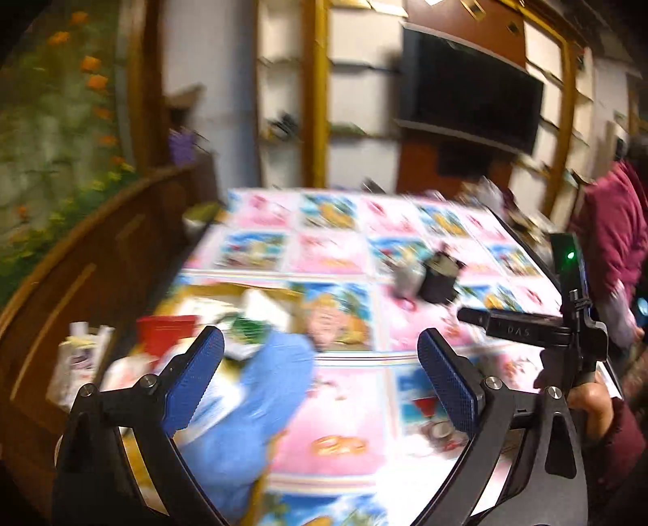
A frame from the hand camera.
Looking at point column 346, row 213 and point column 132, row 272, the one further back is point column 132, row 272.
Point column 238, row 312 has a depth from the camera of 28 centimeters.
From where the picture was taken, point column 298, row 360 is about 22 centimeters away.
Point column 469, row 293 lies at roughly 37 centimeters from the camera.
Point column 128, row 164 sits 91 centimeters from the camera.
